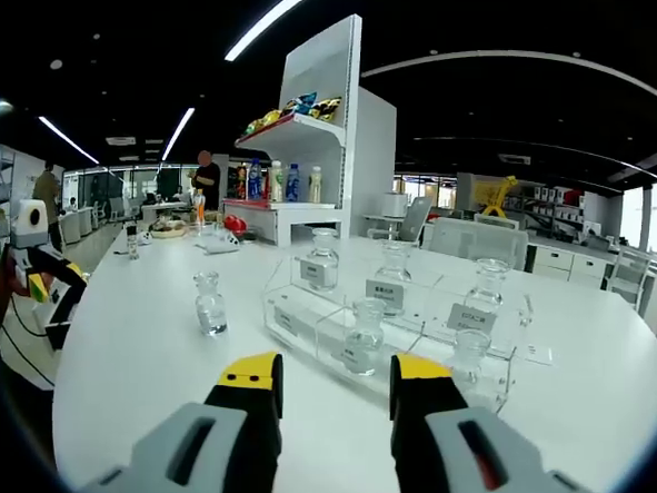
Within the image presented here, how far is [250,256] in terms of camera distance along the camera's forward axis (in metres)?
0.75

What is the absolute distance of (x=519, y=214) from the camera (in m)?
3.99

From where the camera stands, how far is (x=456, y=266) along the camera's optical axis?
2.420 ft

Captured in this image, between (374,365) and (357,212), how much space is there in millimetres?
2806

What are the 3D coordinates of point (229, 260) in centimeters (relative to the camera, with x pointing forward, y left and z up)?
(68.0, 30.7, -4.5)

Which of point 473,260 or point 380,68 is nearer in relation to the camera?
point 473,260

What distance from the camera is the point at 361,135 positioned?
280.4 centimetres

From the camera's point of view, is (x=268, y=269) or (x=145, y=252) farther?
(x=145, y=252)

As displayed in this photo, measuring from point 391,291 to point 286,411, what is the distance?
6.98 inches

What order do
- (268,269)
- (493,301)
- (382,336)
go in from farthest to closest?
(268,269) > (382,336) > (493,301)

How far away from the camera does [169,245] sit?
2.665 feet

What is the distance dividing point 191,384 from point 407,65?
331.0cm

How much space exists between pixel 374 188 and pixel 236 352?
308.7cm

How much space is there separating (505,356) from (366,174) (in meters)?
3.03

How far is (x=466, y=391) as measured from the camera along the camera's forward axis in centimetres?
15.8

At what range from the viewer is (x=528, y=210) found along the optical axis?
12.591ft

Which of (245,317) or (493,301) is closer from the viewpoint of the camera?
(493,301)

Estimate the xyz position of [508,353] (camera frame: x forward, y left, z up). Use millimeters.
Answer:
(166, -180, -110)

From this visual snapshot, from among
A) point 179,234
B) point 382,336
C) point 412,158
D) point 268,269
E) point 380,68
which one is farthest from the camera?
point 412,158

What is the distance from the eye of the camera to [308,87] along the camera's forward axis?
117.4 centimetres

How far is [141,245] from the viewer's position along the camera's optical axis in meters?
0.77

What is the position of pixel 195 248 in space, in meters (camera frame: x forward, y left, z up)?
(0.790, 0.509, -0.010)

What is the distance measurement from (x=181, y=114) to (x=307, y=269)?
5.22m
